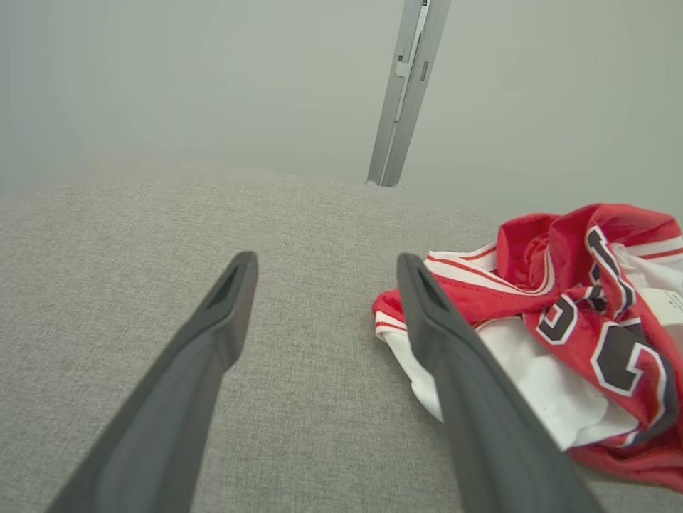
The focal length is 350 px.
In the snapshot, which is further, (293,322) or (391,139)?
(391,139)

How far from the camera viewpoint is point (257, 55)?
0.652m

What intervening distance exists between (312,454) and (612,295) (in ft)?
0.577

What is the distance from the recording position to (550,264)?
230 millimetres

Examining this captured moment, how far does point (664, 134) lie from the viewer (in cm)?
76.9

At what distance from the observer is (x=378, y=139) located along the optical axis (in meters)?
0.757

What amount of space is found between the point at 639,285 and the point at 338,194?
281 mm

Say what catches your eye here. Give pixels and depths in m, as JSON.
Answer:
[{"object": "jersey", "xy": [573, 335], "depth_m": 0.187}]

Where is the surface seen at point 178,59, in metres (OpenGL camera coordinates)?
(-0.321, 0.389, -0.644)

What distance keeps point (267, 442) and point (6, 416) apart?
0.444 feet

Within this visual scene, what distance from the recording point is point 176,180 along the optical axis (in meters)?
0.379

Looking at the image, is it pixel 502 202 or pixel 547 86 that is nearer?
pixel 547 86

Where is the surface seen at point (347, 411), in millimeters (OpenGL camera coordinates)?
(3, -87, -198)

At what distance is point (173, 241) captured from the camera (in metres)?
0.286

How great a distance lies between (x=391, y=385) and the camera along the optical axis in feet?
0.706

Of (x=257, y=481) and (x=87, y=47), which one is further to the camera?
(x=87, y=47)

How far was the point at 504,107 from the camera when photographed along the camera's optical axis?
0.724 m

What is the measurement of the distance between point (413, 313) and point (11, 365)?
0.752 feet
